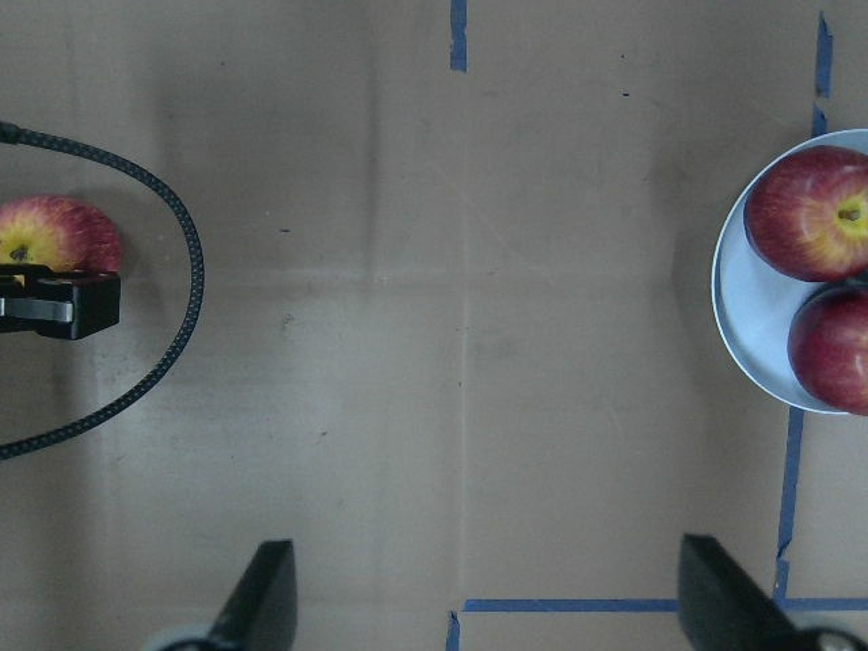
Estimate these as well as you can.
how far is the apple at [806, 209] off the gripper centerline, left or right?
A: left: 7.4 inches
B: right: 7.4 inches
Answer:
B
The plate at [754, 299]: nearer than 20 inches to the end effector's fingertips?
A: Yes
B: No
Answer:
A
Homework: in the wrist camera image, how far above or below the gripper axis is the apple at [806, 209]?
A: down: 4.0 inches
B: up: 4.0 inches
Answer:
B
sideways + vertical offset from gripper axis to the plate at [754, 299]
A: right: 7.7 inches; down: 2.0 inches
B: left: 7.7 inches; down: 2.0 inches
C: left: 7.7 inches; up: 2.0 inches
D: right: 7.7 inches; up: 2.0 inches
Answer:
D
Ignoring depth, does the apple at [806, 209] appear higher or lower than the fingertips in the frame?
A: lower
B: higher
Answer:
B
